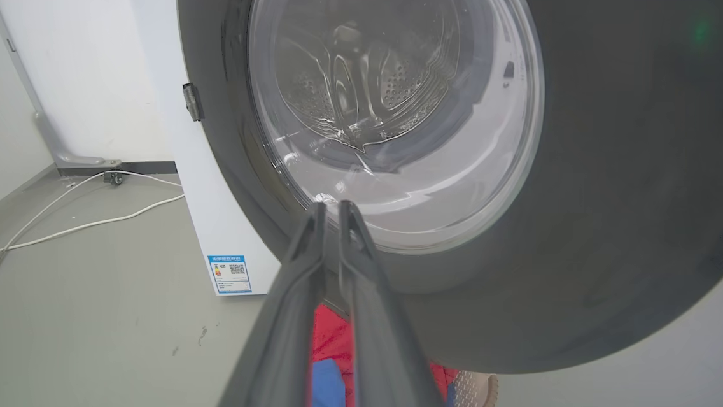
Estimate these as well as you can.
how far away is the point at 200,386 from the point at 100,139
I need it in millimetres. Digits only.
943
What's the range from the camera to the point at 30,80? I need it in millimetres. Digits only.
858
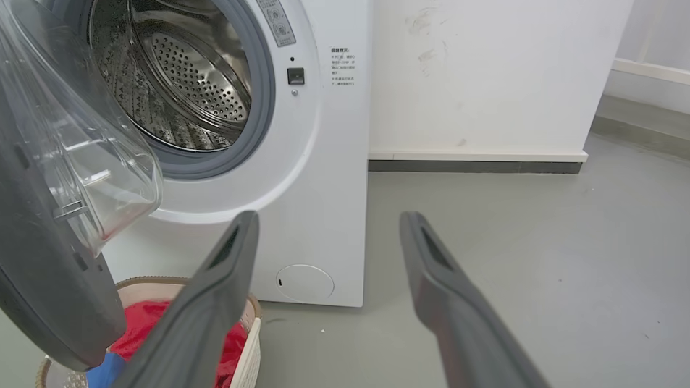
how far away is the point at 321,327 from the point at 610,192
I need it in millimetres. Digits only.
975
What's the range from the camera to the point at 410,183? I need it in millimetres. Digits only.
1156
